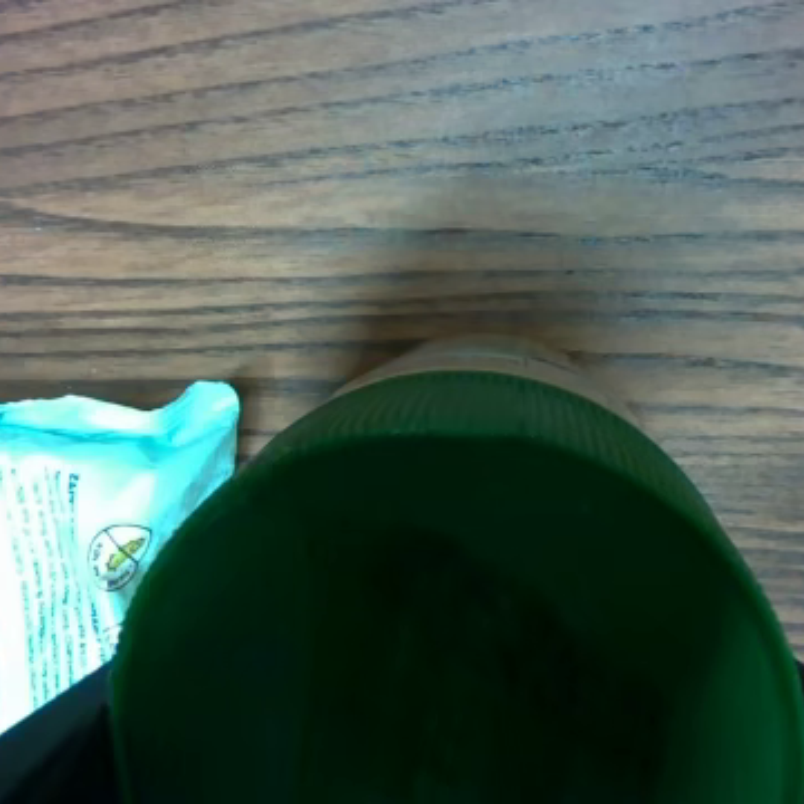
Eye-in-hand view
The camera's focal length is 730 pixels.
Is the packet at (21, 501) located at the right of the gripper, in this picture?
No

Is the packet at (21, 501) beyond where the jaws end up after a 1 inch advance along their pointing direction?
Yes

